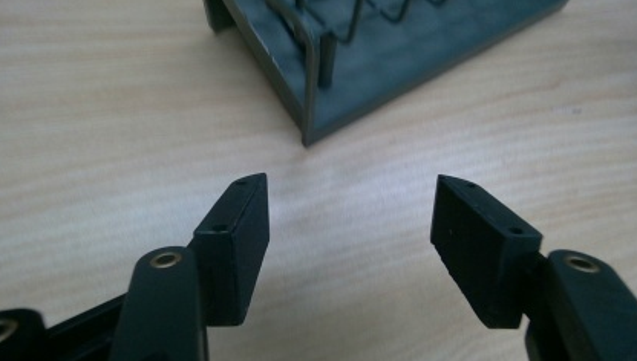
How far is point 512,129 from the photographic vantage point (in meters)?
0.18

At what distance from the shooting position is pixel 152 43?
6.97 inches

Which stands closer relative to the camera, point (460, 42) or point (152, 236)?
point (152, 236)

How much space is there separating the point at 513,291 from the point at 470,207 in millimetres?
21

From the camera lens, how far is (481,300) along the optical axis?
0.08 meters

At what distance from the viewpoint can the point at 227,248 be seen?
2.77 inches

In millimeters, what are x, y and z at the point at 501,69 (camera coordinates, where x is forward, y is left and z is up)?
(202, -112, 68)

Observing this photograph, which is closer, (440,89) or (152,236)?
(152,236)

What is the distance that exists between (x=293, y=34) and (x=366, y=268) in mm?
107

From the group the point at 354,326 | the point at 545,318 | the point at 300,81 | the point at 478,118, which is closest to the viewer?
the point at 545,318

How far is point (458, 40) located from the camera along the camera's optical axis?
186 millimetres

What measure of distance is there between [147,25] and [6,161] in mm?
97

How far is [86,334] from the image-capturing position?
6.1 centimetres

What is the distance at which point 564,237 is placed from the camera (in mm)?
153

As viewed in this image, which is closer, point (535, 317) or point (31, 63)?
point (535, 317)

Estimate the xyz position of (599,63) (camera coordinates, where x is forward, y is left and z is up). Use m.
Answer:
(0.215, -0.184, 0.077)

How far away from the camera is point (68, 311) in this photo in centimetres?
11.7

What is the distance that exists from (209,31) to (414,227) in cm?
15.3

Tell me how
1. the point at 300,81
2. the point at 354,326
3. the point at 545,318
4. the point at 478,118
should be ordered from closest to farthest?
the point at 545,318 → the point at 354,326 → the point at 300,81 → the point at 478,118

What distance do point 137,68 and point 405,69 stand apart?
0.14 meters

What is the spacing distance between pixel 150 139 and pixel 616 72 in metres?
0.28

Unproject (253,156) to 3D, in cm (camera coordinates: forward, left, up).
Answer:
(15.4, 3.0, 1.1)

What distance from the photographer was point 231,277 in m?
0.07
